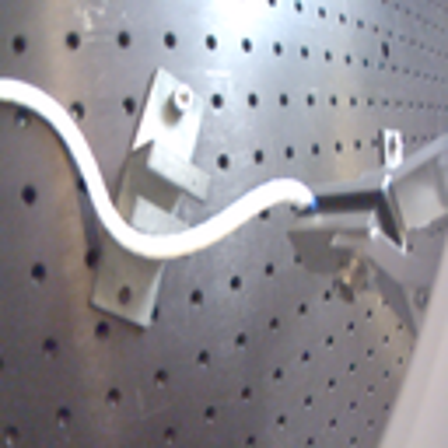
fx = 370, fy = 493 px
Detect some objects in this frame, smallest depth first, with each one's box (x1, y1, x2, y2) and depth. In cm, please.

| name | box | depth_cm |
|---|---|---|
| white cable | [0, 77, 315, 259] | 11.8 |
| metal bracket | [91, 70, 210, 326] | 12.9 |
| metal bolt | [172, 84, 192, 116] | 15.8 |

